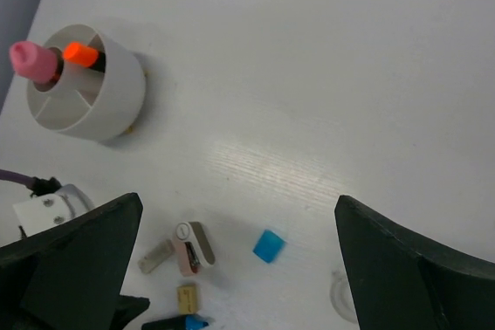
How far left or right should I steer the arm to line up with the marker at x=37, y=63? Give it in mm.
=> Should be 242 millimetres left.
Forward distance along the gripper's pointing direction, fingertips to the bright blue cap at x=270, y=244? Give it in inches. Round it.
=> 4 inches along the approach axis.
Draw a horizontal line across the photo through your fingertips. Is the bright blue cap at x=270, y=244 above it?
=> No.
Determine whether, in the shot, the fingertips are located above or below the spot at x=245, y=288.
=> In the shot, the fingertips are above the spot at x=245, y=288.
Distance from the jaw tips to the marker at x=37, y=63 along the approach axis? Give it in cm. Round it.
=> 25 centimetres.
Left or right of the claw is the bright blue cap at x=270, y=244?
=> Right, that's it.
